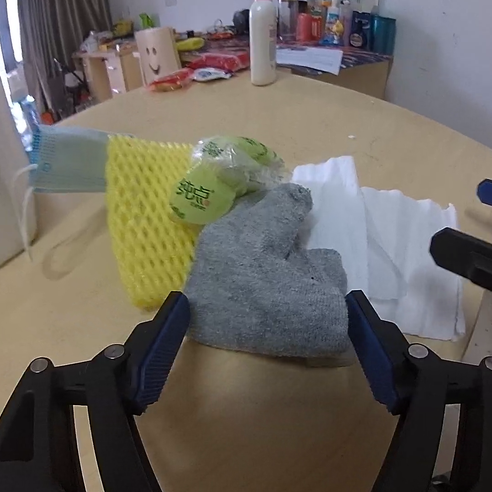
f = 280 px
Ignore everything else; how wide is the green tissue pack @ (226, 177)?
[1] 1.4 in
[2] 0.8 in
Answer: 1
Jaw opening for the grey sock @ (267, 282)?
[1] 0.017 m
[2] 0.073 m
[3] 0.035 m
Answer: 2
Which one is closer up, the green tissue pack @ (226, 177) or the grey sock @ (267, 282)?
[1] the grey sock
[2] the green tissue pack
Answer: 1
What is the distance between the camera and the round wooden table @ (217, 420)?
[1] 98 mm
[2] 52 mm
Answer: 1
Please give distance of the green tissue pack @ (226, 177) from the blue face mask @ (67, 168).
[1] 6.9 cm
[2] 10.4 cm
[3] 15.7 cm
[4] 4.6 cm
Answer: 2
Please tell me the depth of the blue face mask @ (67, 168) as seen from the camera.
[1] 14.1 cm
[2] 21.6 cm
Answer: 1
